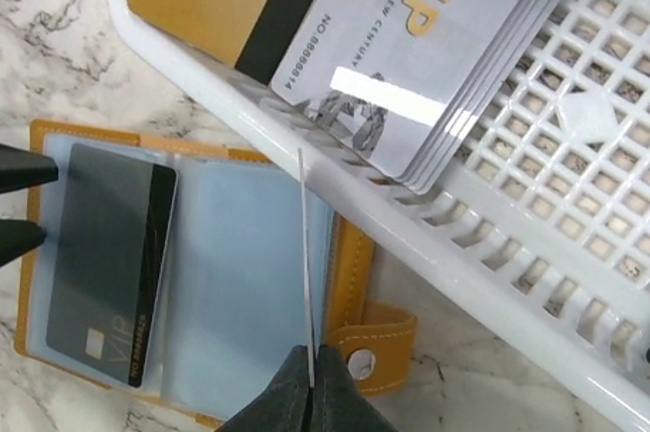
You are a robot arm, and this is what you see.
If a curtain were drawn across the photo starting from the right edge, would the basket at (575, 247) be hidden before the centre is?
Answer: yes
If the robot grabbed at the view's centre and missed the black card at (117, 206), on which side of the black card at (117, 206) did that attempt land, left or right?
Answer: right
